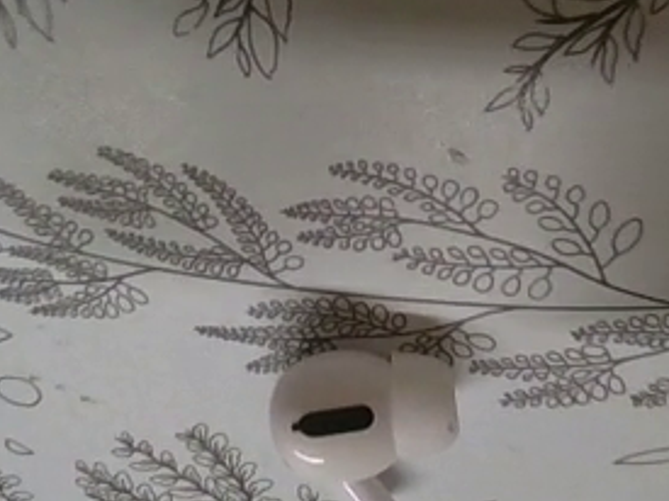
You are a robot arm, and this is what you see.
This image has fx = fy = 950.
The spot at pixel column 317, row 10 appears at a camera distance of 9.2 centimetres.
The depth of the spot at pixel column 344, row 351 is 11.2 centimetres.
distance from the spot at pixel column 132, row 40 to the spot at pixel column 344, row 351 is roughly 4.3 centimetres
